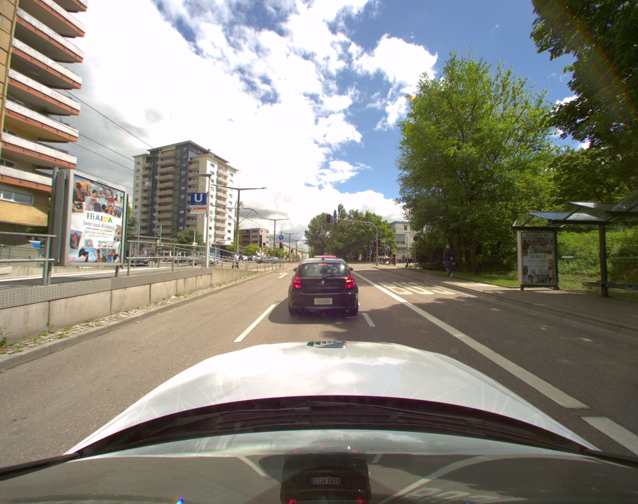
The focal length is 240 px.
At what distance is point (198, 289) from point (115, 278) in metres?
3.70

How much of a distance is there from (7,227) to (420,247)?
36.7 meters

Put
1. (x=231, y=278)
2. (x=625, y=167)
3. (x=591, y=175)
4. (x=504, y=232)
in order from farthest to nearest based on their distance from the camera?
(x=591, y=175) → (x=504, y=232) → (x=231, y=278) → (x=625, y=167)

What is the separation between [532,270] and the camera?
29.5 ft

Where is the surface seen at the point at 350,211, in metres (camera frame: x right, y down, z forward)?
(8.19, -11.53, 71.98)

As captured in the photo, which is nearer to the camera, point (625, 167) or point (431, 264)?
point (625, 167)

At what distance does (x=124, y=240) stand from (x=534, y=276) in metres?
13.3

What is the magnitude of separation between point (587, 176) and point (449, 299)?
2470cm

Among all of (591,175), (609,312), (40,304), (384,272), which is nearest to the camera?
(40,304)

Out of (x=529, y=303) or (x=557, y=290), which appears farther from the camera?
(x=557, y=290)

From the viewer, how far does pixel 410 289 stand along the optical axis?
1011 centimetres

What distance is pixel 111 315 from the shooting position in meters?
5.45

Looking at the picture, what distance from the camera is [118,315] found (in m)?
5.40

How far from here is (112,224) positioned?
5575mm

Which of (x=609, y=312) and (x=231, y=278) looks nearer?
(x=609, y=312)

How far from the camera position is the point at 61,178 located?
15.1 ft

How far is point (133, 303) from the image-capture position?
6107mm

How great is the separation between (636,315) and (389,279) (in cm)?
968

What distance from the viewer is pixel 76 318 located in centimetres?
467

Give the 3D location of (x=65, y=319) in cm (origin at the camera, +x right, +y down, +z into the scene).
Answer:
(-488, 129, 452)

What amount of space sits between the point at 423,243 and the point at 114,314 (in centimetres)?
2157

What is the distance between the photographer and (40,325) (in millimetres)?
4104

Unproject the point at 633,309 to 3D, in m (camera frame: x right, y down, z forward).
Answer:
(7.38, 1.38, 5.68)
